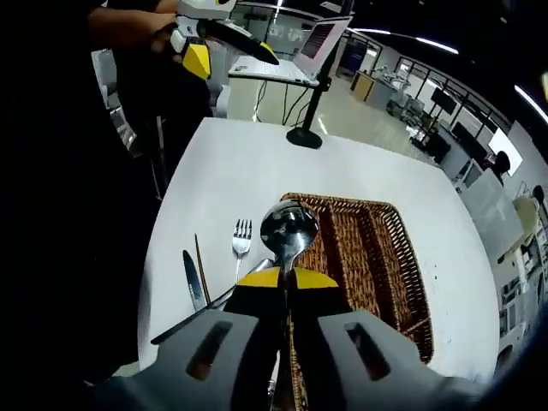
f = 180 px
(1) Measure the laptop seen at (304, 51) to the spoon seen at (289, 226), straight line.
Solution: ~72.8 centimetres
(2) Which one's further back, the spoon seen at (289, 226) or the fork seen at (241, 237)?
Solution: the fork
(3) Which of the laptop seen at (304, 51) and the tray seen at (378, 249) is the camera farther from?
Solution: the laptop
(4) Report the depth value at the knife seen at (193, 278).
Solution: ~21.2 centimetres
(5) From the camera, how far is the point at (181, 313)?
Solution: ~17.3 centimetres
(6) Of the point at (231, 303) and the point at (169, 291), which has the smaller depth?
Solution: the point at (231, 303)
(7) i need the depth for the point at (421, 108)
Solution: ~379.1 centimetres
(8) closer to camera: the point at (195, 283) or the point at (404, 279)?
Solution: the point at (195, 283)
